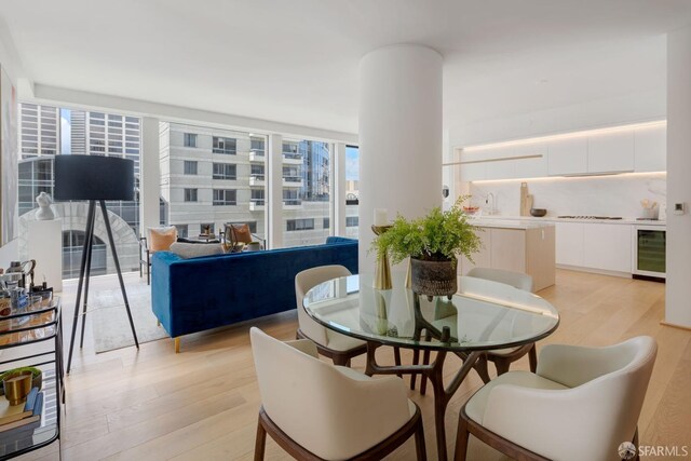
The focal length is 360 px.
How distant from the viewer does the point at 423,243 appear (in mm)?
1752

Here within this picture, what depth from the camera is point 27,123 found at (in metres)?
5.03

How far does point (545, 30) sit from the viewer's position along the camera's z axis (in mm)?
3250

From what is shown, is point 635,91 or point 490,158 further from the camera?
point 490,158

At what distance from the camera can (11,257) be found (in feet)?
11.2

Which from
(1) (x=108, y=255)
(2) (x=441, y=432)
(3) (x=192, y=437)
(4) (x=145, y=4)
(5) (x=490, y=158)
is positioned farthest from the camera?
(5) (x=490, y=158)

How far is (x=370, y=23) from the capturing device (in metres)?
3.15

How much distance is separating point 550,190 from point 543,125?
3.86 ft

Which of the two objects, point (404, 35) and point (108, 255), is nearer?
point (404, 35)

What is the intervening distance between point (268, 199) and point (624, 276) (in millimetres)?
6178

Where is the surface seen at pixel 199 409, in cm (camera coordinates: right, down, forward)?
(-85, 104, 211)

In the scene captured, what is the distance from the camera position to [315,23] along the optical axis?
3154 mm

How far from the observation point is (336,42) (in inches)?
139

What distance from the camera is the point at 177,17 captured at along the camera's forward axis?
3092 millimetres

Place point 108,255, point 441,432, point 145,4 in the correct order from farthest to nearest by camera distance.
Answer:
point 108,255 → point 145,4 → point 441,432

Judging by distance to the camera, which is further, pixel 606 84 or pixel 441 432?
pixel 606 84

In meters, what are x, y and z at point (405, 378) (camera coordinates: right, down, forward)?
(0.42, 1.03, 2.53)

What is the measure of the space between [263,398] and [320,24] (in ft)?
9.98

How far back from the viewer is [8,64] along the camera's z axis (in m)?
3.47

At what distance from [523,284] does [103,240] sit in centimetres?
589

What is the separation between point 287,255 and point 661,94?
5573 mm

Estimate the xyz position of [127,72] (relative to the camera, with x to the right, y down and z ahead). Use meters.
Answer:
(-2.61, -1.89, 4.36)

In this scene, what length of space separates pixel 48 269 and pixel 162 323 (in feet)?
8.81
